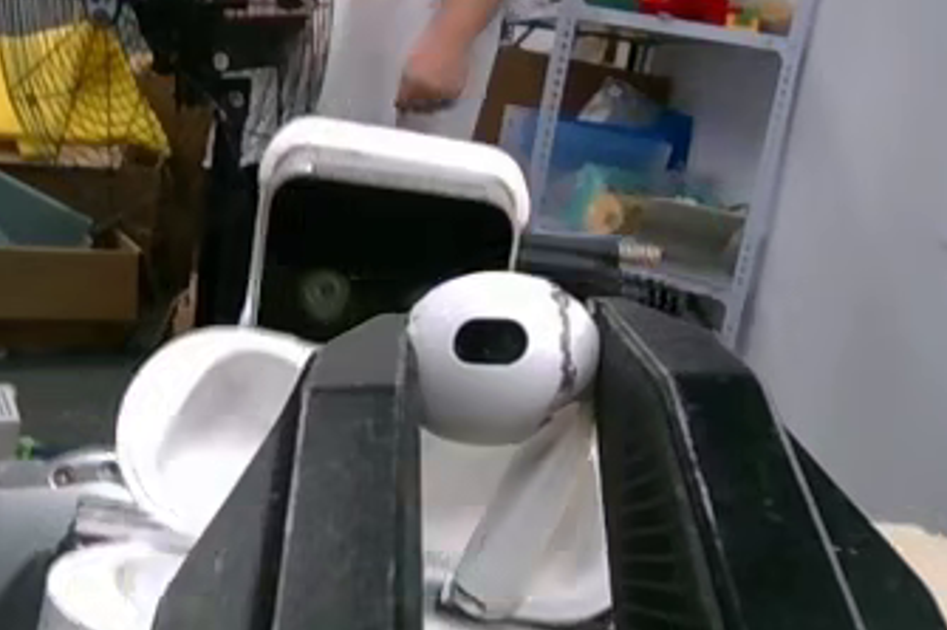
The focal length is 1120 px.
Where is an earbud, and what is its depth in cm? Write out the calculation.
Pixel: (498, 357)
Opposite edges: (503, 272), (503, 442)
Size in the image = 442 - 272 = 170 px
Actual size ≈ 1.6 cm
Depth = focal length × actual size / size in the image = 1120 × 1.6 / 170 = 10.5 cm
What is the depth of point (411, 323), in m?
0.102
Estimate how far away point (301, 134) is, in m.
0.181
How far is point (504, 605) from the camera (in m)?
0.112
